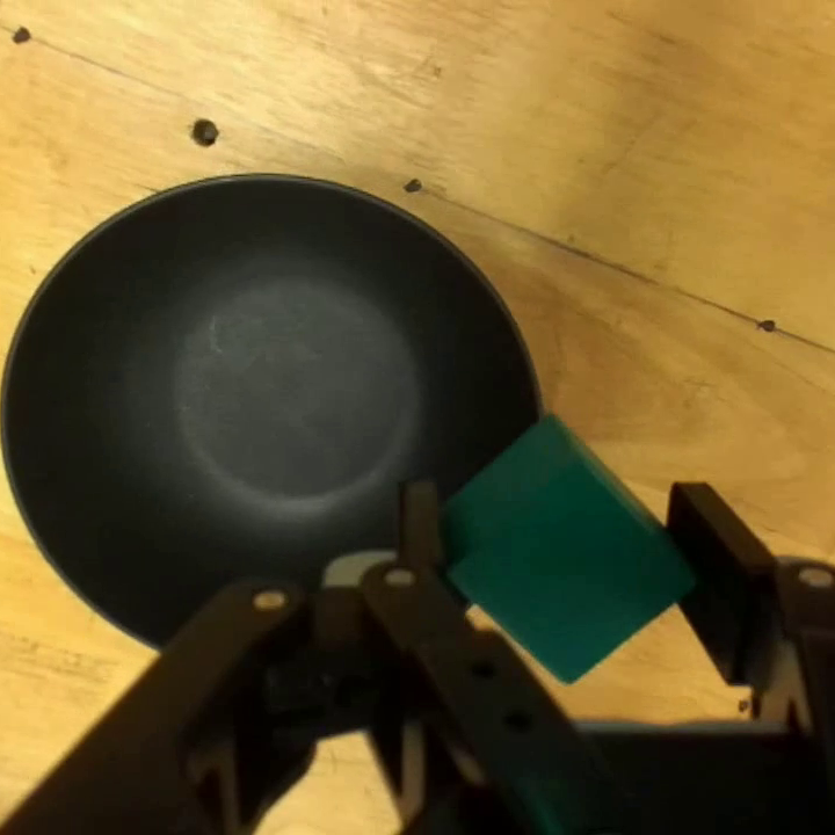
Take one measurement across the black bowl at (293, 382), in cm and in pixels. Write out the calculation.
Physical size ≈ 17.0 cm
Edges: (17, 499), (476, 266)
Size in pixels = √((476 − 17)² + (499 − 266)²) = 515 px
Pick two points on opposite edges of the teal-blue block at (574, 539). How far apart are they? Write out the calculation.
Physical size ≈ 3.3 cm
Edges: (491, 616), (628, 490)
Size in pixels = √((628 − 491)² + (616 − 490)²) = 186 px
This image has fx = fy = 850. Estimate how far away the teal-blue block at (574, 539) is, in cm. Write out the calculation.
Distance = focal length × physical size ÷ size in pixels = 850 × 3.3 ÷ 186 = 15.1 cm
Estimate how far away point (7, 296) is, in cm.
32.5
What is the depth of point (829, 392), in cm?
32.9
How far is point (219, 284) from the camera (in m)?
0.312
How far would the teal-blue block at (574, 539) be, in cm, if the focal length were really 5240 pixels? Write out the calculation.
Distance = focal length × physical size ÷ size in pixels = 5240 × 3.3 ÷ 186 = 93.0 cm
